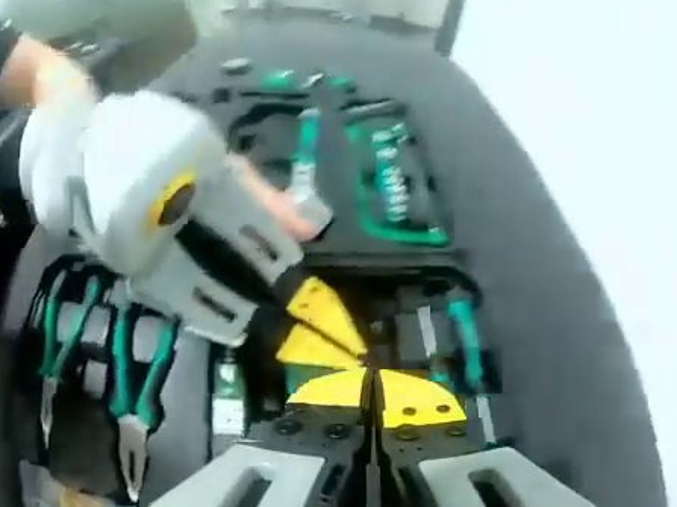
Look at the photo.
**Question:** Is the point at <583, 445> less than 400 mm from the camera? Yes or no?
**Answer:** Yes

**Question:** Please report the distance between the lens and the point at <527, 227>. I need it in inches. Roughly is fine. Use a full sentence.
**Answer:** The range from the camera to the point at <527, 227> is 13 in.

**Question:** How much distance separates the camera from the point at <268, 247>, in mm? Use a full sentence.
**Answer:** The camera sees the point at <268, 247> at a depth of 172 mm.

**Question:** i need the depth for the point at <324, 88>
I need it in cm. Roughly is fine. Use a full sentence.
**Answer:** The point at <324, 88> has a depth from the camera of 46 cm.

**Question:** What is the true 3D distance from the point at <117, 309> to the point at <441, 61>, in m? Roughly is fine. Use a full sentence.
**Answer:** The distance separating the point at <117, 309> and the point at <441, 61> is roughly 0.87 m.

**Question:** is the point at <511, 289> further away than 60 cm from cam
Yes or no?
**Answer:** No

